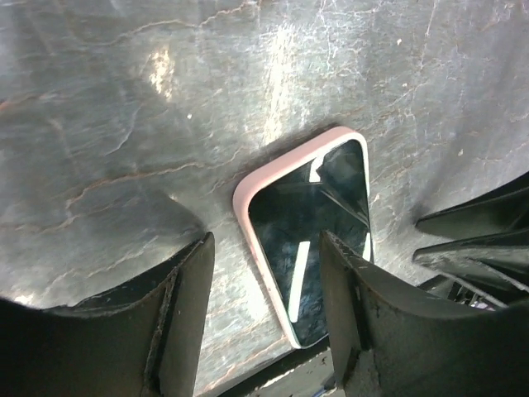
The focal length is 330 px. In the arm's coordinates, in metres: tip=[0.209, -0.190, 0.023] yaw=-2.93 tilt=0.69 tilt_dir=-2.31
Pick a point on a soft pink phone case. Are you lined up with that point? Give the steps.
Soft pink phone case: at (339, 136)
Where the gripper would land if lowered straight down: (265, 240)
Error right in the image ≈ 0.046 m
Error up in the image ≈ 0.040 m
Image right, in the arm's axes = (cos(yaw), sin(yaw)) = (cos(-2.93), sin(-2.93)) = (-0.978, -0.210)
Image up, in the arm's axes = (-sin(yaw), cos(yaw)) = (0.210, -0.978)
Move = error right * image right + error up * image up = 0.046 * (-0.978, -0.210) + 0.040 * (0.210, -0.978) = (-0.037, -0.049) m
Target = tip + move = (0.209, -0.190) + (-0.037, -0.049) = (0.172, -0.239) m
Distance to move = sqrt((-0.037)^2 + (-0.049)^2) = 0.061 m
Lined up (within 0.02 m)? 0.061 >= 0.02, so no
